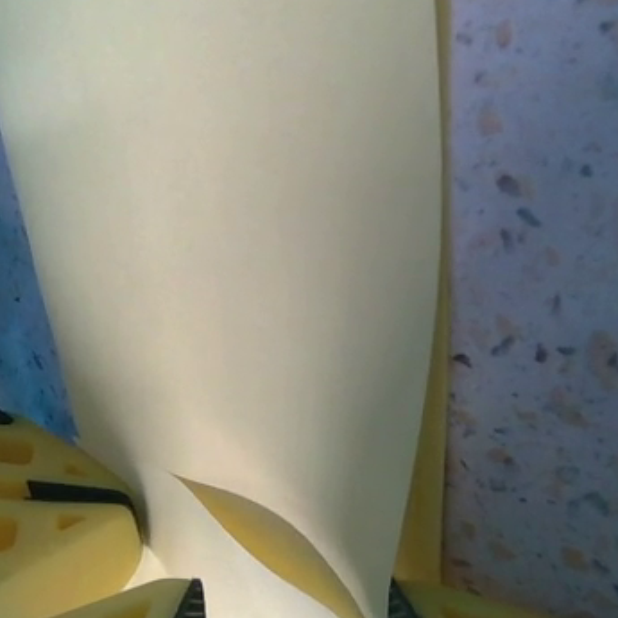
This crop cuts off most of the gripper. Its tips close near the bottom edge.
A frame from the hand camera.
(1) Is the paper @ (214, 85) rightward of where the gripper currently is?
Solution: Nope.
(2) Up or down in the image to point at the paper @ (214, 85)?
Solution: Up.
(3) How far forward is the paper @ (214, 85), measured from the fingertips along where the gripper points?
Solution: 3.6cm.
